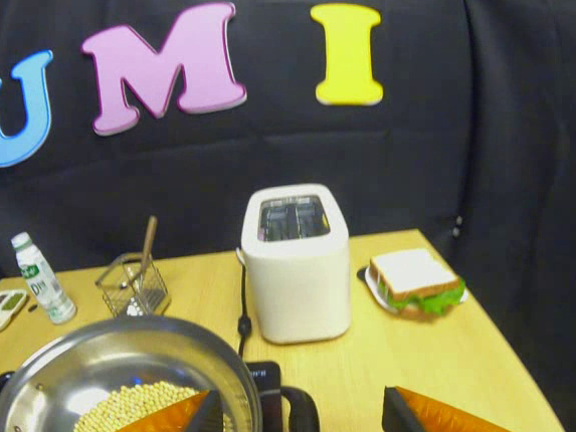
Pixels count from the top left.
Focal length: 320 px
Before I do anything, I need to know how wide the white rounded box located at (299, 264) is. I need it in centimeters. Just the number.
11.2

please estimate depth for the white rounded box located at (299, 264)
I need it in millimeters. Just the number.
339

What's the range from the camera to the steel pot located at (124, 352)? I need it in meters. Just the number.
0.295

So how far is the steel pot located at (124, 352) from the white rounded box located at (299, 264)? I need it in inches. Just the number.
8.7

